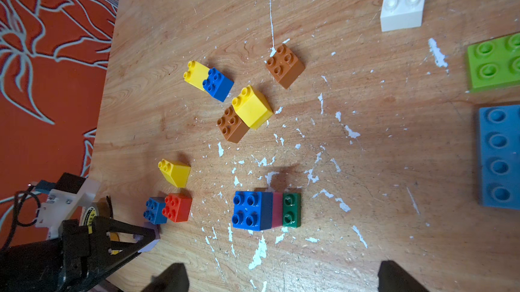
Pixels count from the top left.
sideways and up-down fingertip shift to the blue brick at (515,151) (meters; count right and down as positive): (0.150, -0.033)
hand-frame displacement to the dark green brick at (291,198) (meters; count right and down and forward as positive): (0.008, 0.039, 0.104)
